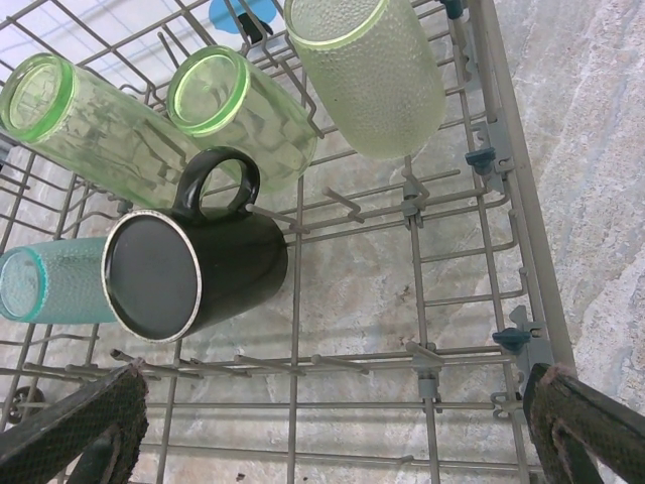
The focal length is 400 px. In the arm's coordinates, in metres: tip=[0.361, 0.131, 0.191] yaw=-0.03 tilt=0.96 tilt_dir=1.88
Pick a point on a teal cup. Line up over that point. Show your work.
Teal cup: pixel (50, 287)
Going straight down, the gripper lands at: (458, 409)
Gap right in the image ≈ -0.243 m
Gap up in the image ≈ 0.076 m
Image right, in the arm's axes = (cos(yaw), sin(yaw)) = (cos(-0.03), sin(-0.03)) = (1.000, -0.030)
Image up, in the arm's axes = (-sin(yaw), cos(yaw)) = (0.030, 1.000)
Move = gap right × image right + gap up × image up = -0.243 × (1.000, -0.030) + 0.076 × (0.030, 1.000) = (-0.241, 0.083) m
Target = tip + move = (0.361, 0.131) + (-0.241, 0.083) = (0.120, 0.214) m
Distance to move = √((-0.241)² + 0.083²) = 0.255 m
Lined up to begin with (within 0.02 m)? 0.255 ≥ 0.02, so no
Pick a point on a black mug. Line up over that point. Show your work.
Black mug: pixel (192, 273)
Going straight down, the gripper lands at: (458, 409)
Gap right in the image ≈ -0.113 m
Gap up in the image ≈ 0.067 m
Image right, in the arm's axes = (cos(yaw), sin(yaw)) = (cos(-0.03), sin(-0.03)) = (1.000, -0.030)
Image up, in the arm's axes = (-sin(yaw), cos(yaw)) = (0.030, 1.000)
Move = gap right × image right + gap up × image up = -0.113 × (1.000, -0.030) + 0.067 × (0.030, 1.000) = (-0.111, 0.070) m
Target = tip + move = (0.361, 0.131) + (-0.111, 0.070) = (0.250, 0.201) m
Distance to move = √((-0.111)² + 0.070²) = 0.131 m
Lined up to begin with (within 0.02 m)? 0.131 ≥ 0.02, so no
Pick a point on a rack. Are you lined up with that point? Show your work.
Rack: pixel (413, 243)
Going straight down, the gripper lands at: (458, 409)
Gap right in the image ≈ -0.010 m
Gap up in the image ≈ 0.099 m
Image right, in the arm's axes = (cos(yaw), sin(yaw)) = (cos(-0.03), sin(-0.03)) = (1.000, -0.030)
Image up, in the arm's axes = (-sin(yaw), cos(yaw)) = (0.030, 1.000)
Move = gap right × image right + gap up × image up = -0.010 × (1.000, -0.030) + 0.099 × (0.030, 1.000) = (-0.007, 0.099) m
Target = tip + move = (0.361, 0.131) + (-0.007, 0.099) = (0.354, 0.230) m
Distance to move = √((-0.007)² + 0.099²) = 0.099 m
Lined up (within 0.02 m)? 0.099 ≥ 0.02, so no
